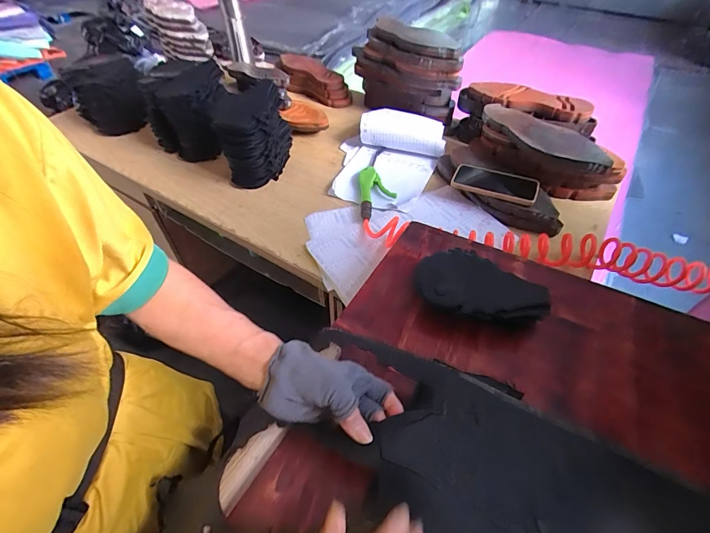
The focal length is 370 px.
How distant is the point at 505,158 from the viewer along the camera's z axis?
0.819m

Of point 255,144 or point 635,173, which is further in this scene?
point 635,173

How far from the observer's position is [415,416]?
334 millimetres

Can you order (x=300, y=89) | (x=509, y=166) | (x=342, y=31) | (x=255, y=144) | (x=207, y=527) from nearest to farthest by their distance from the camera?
(x=207, y=527) < (x=255, y=144) < (x=509, y=166) < (x=300, y=89) < (x=342, y=31)

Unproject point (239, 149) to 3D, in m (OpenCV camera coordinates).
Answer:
(-0.232, -0.237, 0.741)

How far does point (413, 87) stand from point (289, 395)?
85.0cm

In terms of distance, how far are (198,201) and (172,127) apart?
0.657ft

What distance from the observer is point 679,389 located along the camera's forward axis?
1.359 ft

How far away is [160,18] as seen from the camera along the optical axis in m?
1.052

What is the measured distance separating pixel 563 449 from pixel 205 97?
2.874ft

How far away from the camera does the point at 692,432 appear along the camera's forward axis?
38.4 centimetres

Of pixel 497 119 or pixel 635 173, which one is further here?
pixel 635 173

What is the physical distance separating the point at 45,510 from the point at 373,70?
1.032 meters

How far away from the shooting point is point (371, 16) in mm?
2154

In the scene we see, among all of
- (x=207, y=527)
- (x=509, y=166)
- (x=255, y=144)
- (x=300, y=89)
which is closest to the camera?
(x=207, y=527)

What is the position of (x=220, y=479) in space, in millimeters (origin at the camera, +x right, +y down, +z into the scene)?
(-126, 201, 345)

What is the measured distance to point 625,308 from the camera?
48.3cm

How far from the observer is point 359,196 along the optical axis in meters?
0.800

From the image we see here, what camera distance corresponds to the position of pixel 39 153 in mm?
216

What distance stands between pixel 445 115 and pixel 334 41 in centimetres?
136.2

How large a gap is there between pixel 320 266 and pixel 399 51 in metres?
0.583

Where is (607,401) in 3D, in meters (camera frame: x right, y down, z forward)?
(0.282, 0.150, 0.409)

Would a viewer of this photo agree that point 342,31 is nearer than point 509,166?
No
